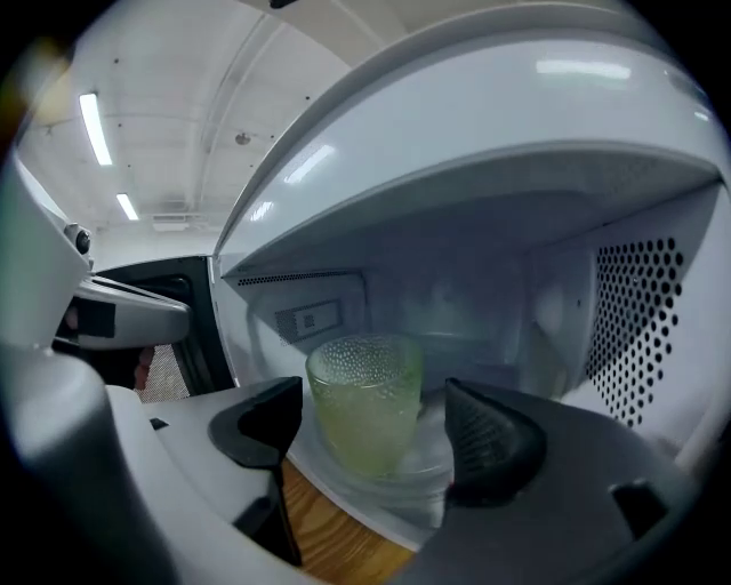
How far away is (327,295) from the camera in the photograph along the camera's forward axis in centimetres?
33.1

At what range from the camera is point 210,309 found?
0.537ft

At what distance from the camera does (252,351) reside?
199mm

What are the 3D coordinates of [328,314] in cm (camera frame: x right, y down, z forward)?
(-8.1, 3.9, 33.6)

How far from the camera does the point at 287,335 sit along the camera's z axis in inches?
10.26

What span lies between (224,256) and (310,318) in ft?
0.59

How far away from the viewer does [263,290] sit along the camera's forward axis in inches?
8.46

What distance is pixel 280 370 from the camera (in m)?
0.24

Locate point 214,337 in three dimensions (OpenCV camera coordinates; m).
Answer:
(-0.191, 0.053, 0.168)

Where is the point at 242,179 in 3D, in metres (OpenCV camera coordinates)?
(-3.313, -3.020, 3.445)

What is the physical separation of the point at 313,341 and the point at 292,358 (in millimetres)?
51

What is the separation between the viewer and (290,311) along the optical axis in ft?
0.87

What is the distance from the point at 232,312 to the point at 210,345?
0.06 m

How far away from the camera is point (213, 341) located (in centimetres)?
16.8

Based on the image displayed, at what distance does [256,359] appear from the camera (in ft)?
0.67
